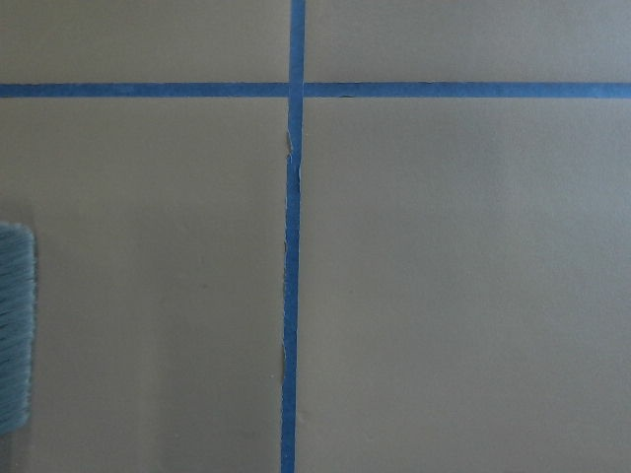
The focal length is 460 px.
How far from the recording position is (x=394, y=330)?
316 mm

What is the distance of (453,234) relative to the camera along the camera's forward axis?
12.25 inches

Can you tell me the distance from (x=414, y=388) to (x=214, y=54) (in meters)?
0.27

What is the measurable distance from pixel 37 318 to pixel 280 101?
0.24m

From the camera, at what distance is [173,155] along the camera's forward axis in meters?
0.32

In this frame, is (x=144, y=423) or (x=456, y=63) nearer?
(x=456, y=63)

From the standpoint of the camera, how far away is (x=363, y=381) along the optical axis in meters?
0.32

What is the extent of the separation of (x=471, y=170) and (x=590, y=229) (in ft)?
0.29

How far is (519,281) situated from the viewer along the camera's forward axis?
30.9 centimetres

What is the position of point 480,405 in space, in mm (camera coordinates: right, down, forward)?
(113, 117, 313)

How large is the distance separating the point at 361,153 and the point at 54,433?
0.30m

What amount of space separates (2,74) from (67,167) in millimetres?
83

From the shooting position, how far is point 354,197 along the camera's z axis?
1.033ft

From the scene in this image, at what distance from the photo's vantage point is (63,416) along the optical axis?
0.34 metres

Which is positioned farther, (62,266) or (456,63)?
(62,266)

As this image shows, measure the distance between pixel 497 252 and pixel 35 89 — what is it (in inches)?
13.62

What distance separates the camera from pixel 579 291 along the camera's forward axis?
30.7 centimetres

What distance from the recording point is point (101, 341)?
1.085ft

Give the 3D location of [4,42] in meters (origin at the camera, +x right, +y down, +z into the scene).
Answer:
(-0.226, -0.139, 0.328)

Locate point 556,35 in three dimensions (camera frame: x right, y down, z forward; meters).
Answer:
(0.160, -0.133, 0.302)
